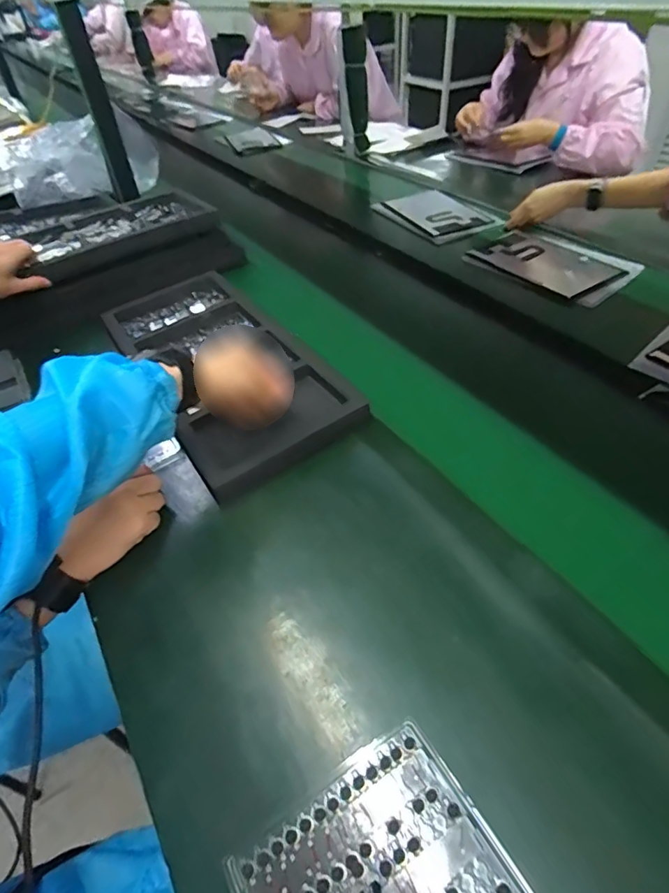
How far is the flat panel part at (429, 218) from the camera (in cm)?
113.8
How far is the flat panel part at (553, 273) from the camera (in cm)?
92.5
